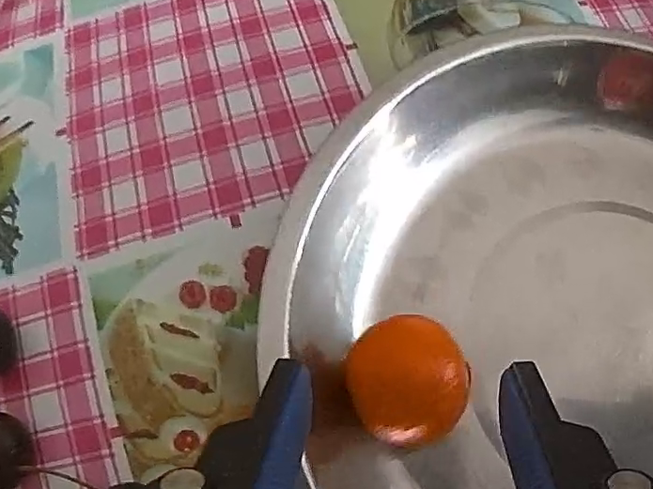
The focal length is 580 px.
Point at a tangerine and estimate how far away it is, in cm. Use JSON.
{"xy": [407, 368], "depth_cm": 14.5}
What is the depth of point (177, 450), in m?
0.159
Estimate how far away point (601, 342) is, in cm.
18.5
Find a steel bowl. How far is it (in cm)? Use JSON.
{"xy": [589, 203], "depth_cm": 20.7}
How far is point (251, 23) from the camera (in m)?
0.233
